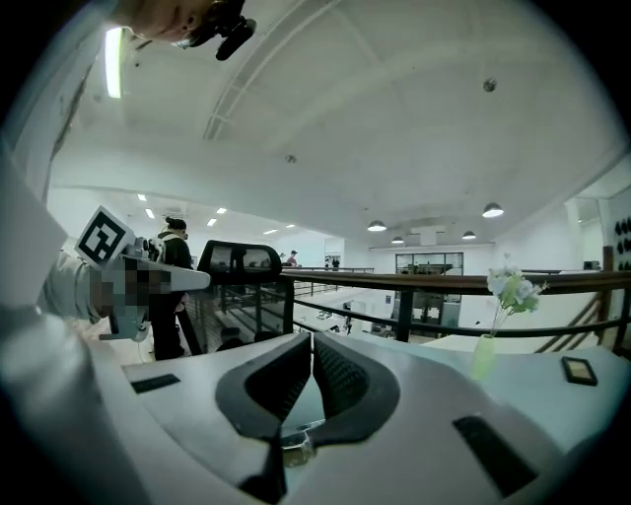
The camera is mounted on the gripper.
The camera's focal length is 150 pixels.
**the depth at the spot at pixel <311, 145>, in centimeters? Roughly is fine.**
236 cm.

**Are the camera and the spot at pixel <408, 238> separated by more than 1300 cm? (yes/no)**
No.

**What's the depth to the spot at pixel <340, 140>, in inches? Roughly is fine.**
89 in.

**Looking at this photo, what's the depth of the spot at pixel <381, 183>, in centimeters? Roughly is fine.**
326 cm.

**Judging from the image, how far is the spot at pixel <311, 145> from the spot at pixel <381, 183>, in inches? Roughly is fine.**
76 in.

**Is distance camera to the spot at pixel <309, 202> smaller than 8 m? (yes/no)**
Yes.

